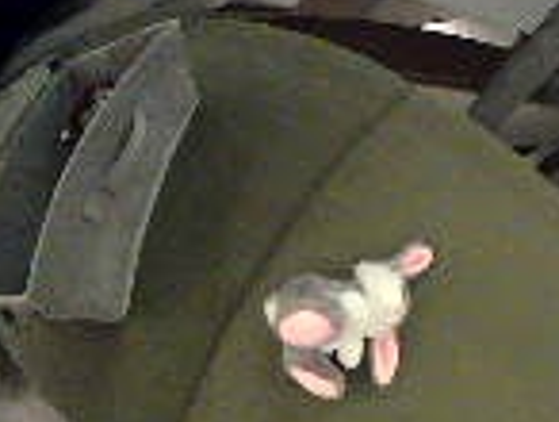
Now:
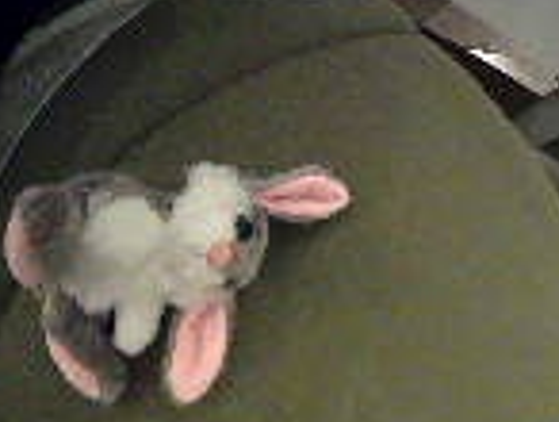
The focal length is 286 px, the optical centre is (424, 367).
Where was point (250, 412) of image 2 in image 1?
[414, 385]
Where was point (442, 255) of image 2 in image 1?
[491, 267]
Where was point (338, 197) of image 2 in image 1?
[427, 256]
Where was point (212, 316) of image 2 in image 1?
[391, 339]
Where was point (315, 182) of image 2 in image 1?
[416, 253]
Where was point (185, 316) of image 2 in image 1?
[376, 341]
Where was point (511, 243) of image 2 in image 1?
[531, 242]
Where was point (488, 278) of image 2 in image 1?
[522, 272]
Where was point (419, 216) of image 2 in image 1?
[472, 248]
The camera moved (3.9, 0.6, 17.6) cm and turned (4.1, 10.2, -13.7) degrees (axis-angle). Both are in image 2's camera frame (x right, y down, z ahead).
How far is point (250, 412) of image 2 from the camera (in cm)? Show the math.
Match in image 1: (414, 385)
Lens distortion: too large to triangulate
Estimated depth ≈ 18.4 cm
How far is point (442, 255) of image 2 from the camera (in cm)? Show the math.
Match in image 1: (491, 267)
Lens distortion: small
With the camera's turn undone = (491, 267) rotated by (-4.1, -10.2, 13.7) degrees = (457, 304)
Parallax in y = 304 - 255 = 49 px
Pixels from centre = 304 - 367 = -63 px
Depth = (focal length * move down - pixels from centre * move ahead) / parallax = (286 * 0.6 - (-63) * 17.6) / 49 = (171.6 - (-1108.8)) / 49 = 1280.4 / 49 = 26.1 cm
